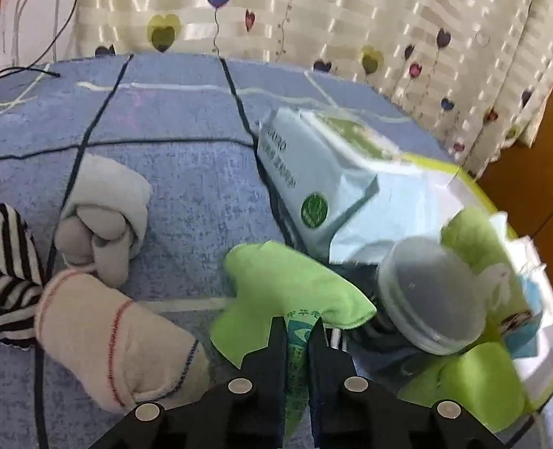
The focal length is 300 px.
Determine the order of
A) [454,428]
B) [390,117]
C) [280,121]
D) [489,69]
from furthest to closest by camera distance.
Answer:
[489,69]
[390,117]
[280,121]
[454,428]

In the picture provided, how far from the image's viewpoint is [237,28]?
1.596 ft

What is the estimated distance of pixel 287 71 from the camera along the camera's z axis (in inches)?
20.14

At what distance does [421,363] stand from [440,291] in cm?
4.0

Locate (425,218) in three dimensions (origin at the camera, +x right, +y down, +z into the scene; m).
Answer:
(0.104, -0.006, 0.191)

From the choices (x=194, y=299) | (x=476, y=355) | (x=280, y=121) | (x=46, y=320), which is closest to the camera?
(x=46, y=320)

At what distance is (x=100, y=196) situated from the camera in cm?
14.5

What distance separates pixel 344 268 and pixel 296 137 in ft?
0.35

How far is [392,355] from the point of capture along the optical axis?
0.475 ft

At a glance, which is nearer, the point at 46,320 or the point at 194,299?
the point at 46,320

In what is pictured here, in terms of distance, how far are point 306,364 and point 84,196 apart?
14.1 centimetres

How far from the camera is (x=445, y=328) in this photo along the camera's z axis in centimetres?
12.2

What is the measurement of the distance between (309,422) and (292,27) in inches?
26.68

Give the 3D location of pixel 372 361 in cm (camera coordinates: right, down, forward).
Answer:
(5.7, 8.1, 15.8)

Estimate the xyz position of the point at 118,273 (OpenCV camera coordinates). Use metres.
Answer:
(-0.082, 0.023, 0.138)

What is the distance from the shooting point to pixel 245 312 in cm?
14.4

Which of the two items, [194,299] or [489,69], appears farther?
[489,69]

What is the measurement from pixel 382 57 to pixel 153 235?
2.231 ft

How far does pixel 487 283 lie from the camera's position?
18.0 cm

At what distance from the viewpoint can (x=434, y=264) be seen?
15.2 cm

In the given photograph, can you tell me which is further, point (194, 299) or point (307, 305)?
point (194, 299)

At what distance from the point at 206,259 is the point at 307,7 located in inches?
23.30

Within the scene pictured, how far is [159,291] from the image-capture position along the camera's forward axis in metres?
0.16
